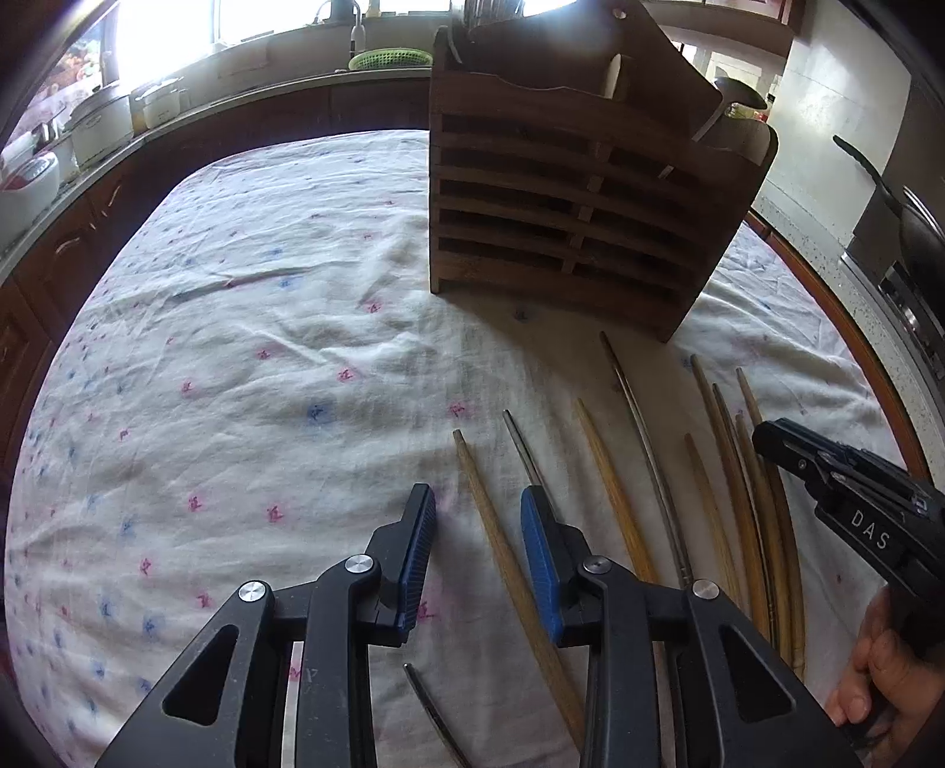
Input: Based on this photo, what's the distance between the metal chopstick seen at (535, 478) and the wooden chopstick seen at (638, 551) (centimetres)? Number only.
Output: 4.9
